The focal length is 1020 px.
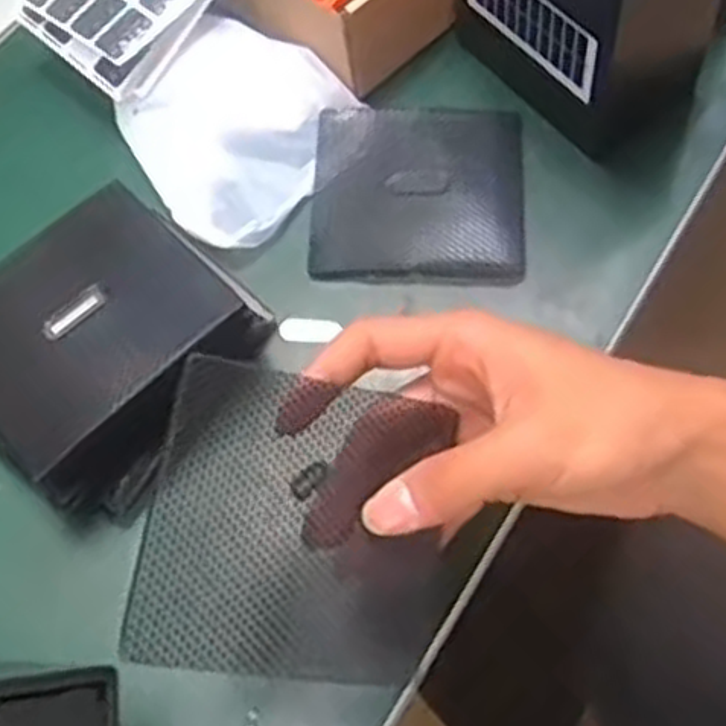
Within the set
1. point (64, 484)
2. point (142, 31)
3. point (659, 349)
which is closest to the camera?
point (64, 484)

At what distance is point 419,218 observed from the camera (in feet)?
1.695

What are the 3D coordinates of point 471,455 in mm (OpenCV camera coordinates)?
(39, 32, 369)

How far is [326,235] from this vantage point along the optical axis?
519 millimetres

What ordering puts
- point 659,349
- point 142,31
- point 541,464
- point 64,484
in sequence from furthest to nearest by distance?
point 659,349, point 142,31, point 64,484, point 541,464

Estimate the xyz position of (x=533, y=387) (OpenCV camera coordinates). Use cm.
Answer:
(6.2, 0.8, 37.4)

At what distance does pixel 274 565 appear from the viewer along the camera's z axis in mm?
374

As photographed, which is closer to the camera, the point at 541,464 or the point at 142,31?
the point at 541,464

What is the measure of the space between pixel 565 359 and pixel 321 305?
0.161 meters

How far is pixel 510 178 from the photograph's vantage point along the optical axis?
1.724 ft

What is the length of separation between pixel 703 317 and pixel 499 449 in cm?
118.2

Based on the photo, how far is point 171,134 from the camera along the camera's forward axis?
530mm

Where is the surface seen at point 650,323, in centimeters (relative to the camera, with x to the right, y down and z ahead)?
(42.5, -5.9, 149.4)

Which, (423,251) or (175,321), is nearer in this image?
(175,321)

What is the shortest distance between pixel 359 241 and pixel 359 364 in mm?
144

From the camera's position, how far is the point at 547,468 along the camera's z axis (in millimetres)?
365

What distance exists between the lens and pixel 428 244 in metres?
0.511

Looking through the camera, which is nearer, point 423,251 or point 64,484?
point 64,484

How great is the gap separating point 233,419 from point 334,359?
0.141 ft

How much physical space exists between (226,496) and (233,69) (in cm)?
26.0

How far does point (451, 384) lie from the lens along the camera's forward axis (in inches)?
15.58

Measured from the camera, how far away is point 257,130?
541 mm

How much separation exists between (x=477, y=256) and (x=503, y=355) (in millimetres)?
133
